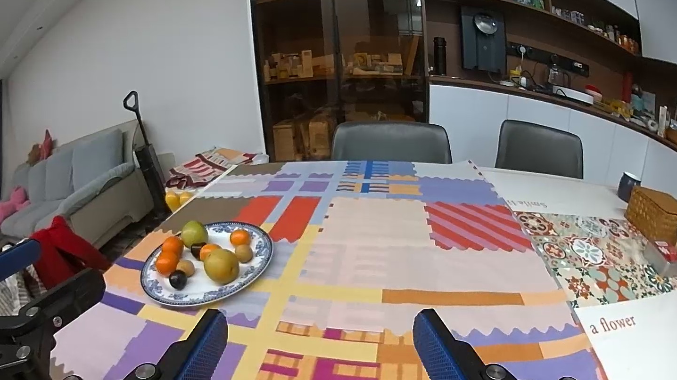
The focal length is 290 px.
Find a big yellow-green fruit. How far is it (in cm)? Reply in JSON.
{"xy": [220, 265], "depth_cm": 36.3}
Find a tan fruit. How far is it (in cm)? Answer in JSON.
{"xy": [243, 253], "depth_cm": 42.0}
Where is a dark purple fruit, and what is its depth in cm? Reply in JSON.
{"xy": [178, 280], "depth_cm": 36.9}
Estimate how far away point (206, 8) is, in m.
1.382
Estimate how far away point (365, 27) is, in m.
1.144
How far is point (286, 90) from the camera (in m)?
1.424
